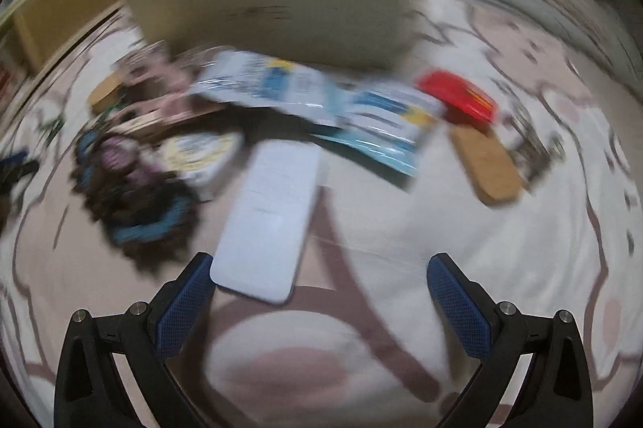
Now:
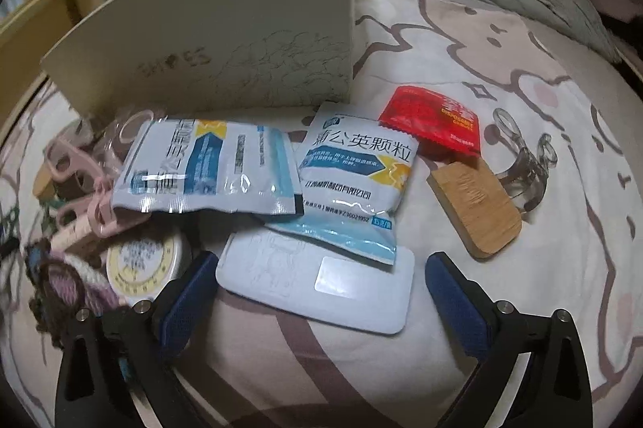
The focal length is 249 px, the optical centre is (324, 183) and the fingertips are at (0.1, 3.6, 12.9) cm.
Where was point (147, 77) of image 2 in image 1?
[228, 20]
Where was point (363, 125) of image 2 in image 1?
[402, 86]
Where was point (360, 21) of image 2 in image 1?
[410, 13]
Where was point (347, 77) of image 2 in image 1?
[394, 51]
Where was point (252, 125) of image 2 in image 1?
[313, 70]
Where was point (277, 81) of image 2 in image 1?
[337, 43]
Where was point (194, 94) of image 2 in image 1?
[267, 42]
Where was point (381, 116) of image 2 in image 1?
[417, 84]
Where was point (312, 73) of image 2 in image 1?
[366, 42]
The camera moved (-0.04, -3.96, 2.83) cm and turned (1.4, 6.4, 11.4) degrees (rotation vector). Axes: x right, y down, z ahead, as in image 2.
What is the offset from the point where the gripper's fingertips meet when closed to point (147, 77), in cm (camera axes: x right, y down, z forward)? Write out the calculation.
Same point in image 1: (228, 20)
Lens distortion: too large to triangulate
Estimated depth ≈ 13.8 cm
Right of the camera ≈ -13.2 cm
Down from the camera ≈ -8.0 cm
From the fingertips = (right, down, depth) − fingertips = (-13.2, -8.0, 13.8) − (0.1, 3.6, 12.9) = (-13.3, -11.6, 0.9) cm
Would the fingertips close on that exact spot? no
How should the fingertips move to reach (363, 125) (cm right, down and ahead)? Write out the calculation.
Same point in image 1: (402, 86)
Lens distortion: too large to triangulate
Estimated depth ≈ 14.0 cm
Right of the camera ≈ 2.3 cm
Down from the camera ≈ -3.4 cm
From the fingertips = (right, down, depth) − fingertips = (2.3, -3.4, 14.0) − (0.1, 3.6, 12.9) = (2.2, -7.0, 1.1) cm
Would the fingertips close on that exact spot? no
